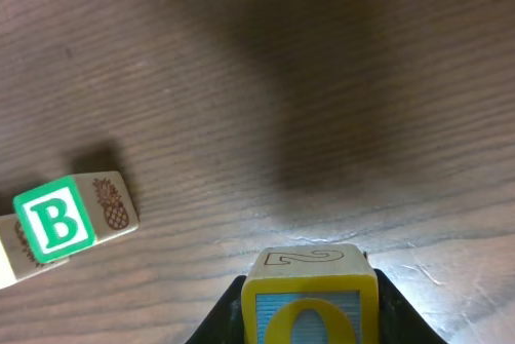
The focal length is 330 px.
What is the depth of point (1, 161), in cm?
16.8
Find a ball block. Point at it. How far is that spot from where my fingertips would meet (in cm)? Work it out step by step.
Where the fingertips would meet: at (301, 305), depth ≈ 9.5 cm
Ball block: at (8, 265), depth ≈ 13.9 cm
Forward = object depth − fingertip depth = 13.9 − 9.5 = 4.4 cm
Right of the fingertips ≈ -12.4 cm
Down from the fingertips ≈ 0.0 cm
Straight-line distance = √(forward² + right² + down²) = √(4.4² + (-12.4)² + 0.0²) = 13.2 cm
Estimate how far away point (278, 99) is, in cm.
15.1
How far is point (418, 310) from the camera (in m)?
0.153
